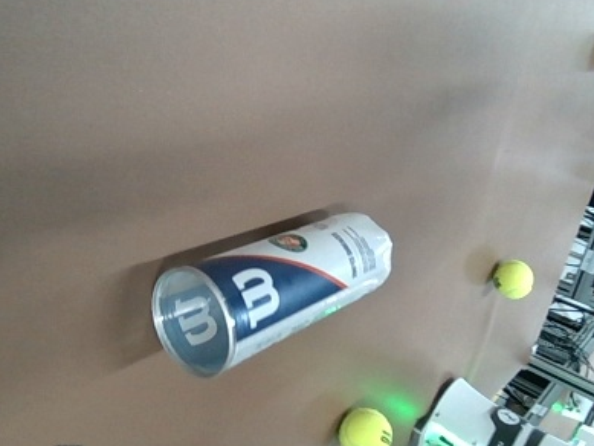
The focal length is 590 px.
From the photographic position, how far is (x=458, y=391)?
1044mm

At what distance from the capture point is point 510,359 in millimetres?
1450

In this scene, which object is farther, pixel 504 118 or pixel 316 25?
pixel 504 118

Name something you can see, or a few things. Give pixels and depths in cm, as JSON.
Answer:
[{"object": "can", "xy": [269, 292], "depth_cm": 39.2}]

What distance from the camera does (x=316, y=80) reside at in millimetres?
462

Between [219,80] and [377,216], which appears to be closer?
[219,80]

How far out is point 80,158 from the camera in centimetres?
32.1

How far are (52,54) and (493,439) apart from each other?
0.93 m

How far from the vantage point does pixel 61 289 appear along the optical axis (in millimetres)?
339

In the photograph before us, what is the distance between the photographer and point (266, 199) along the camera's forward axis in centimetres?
46.4

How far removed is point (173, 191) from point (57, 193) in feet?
0.27

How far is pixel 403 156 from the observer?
61.8cm

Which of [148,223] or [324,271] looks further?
[324,271]

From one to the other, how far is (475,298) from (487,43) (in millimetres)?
476

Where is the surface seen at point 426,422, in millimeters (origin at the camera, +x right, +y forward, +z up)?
(227, 1013, -349)

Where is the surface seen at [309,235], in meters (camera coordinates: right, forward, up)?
(0.009, 0.451, -0.010)

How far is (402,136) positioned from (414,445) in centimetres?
64.3

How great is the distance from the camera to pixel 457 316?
96.3 cm
